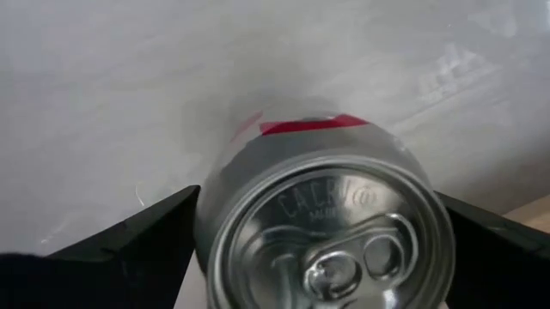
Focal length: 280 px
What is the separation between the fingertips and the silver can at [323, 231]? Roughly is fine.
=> I estimate 4 cm.
